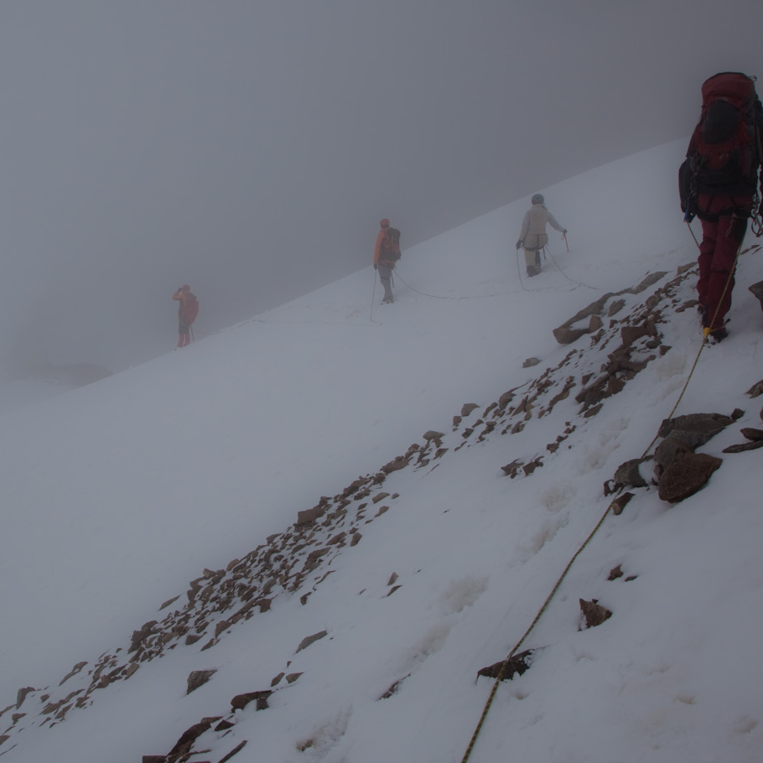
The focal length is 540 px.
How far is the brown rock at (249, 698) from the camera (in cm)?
428.5
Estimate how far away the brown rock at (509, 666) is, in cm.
282.0
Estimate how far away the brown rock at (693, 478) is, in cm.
317.8
